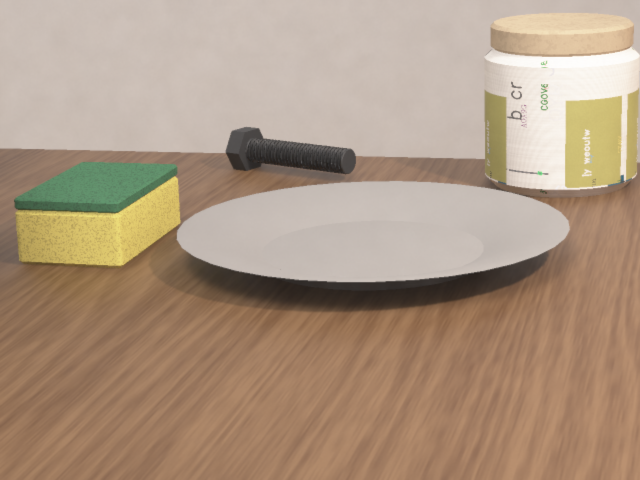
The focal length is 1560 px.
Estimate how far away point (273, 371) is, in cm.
62.7
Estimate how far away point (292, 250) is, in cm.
78.6
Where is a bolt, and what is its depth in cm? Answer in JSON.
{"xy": [284, 154], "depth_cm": 96.2}
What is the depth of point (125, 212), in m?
0.78
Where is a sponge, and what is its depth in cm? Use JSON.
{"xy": [97, 214], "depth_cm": 77.3}
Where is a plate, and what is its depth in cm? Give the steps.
Position in the image: (373, 233)
Edge pixels: (177, 235), (566, 235)
Size in pixels = 566 − 177 = 389 px
Physical size ≈ 19.0 cm
Distance from the camera = focal length × physical size / size in pixels = 1560 × 19.0 / 389 = 76.2 cm
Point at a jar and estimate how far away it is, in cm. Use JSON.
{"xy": [561, 104], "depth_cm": 87.1}
